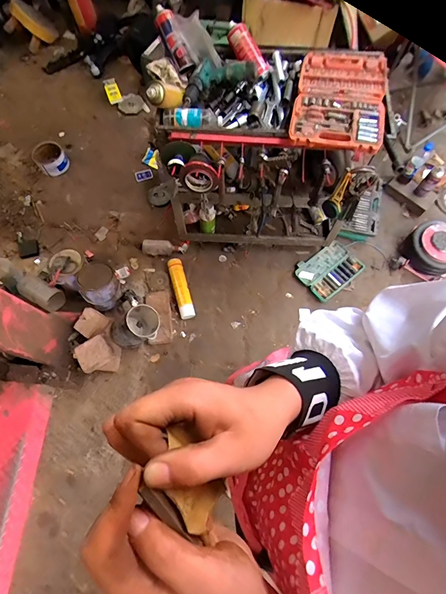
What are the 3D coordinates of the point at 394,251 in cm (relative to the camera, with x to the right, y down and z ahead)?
(81.7, -21.6, 163.0)

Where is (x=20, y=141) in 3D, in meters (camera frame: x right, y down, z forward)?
(-1.077, -0.825, 1.814)

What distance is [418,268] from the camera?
1559 millimetres

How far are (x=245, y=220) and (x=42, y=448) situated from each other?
127.2 centimetres

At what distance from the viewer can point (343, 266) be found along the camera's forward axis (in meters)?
1.591

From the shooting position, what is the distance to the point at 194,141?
38.14 inches

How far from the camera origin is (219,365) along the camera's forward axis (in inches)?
58.80

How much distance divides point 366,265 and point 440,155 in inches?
25.42

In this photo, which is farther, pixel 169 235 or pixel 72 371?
pixel 169 235

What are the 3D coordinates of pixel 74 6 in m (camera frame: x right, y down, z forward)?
(-0.799, -1.560, 1.835)

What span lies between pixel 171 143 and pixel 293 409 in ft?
2.989

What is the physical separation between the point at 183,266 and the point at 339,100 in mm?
913

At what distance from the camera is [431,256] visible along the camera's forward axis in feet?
5.004

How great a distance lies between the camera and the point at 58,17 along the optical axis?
2.073 metres

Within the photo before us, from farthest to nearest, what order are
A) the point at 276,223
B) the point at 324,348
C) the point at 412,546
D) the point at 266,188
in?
the point at 276,223, the point at 266,188, the point at 324,348, the point at 412,546

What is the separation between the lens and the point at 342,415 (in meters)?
0.261

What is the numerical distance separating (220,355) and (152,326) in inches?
12.74

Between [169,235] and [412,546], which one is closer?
[412,546]

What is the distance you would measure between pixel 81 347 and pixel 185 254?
0.608 meters

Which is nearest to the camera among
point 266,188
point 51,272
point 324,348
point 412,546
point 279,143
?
point 412,546

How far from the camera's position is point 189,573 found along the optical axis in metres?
0.187

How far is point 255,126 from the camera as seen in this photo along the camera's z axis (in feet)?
3.184

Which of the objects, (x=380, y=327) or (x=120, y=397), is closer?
(x=380, y=327)
